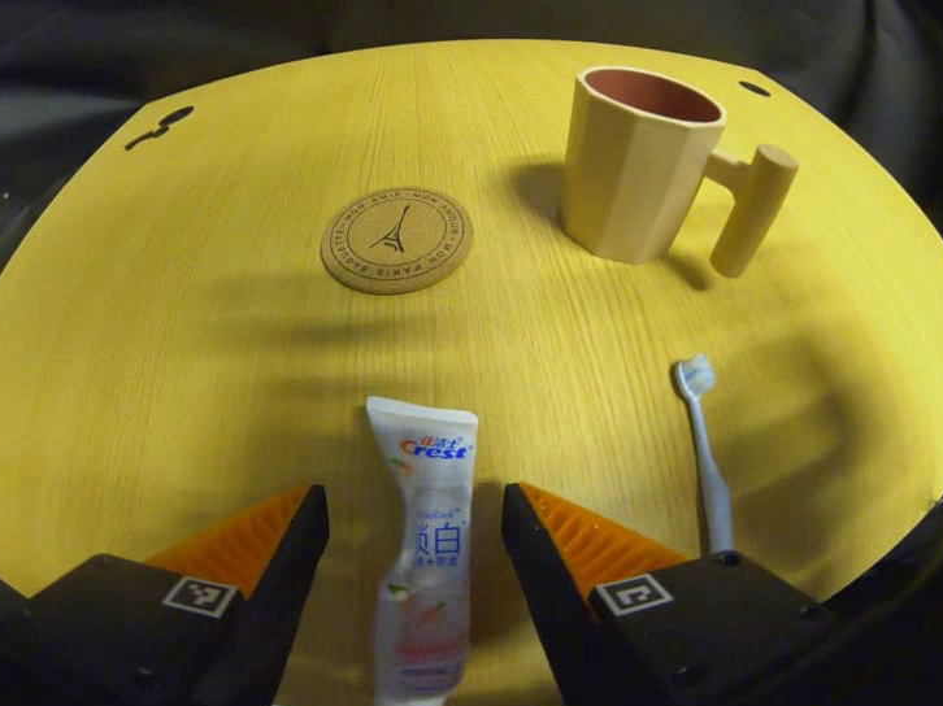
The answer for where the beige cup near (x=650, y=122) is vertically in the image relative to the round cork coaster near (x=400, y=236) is up.
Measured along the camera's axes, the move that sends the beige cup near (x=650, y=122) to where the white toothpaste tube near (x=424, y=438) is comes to 91 mm left, 137 mm down and 12 mm forward.
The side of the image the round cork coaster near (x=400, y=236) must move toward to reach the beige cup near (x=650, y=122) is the right.
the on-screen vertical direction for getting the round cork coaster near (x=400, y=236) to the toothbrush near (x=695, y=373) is down
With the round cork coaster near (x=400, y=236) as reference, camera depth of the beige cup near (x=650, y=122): closer.
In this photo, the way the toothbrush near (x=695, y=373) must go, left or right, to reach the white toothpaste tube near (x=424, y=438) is left.
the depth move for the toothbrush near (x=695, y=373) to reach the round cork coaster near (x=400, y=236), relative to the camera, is farther
